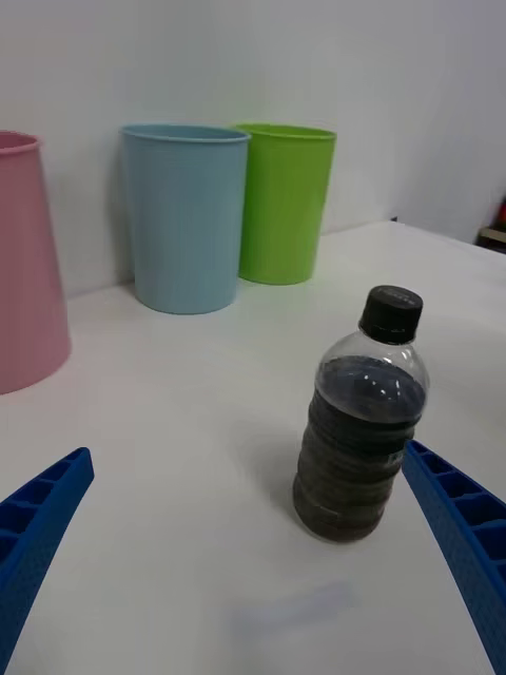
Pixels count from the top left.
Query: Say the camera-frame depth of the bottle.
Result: 0.244 metres.
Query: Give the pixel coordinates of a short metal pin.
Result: I don't see the short metal pin anywhere in the frame.
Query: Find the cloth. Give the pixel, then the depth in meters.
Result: The camera can't see the cloth from here.
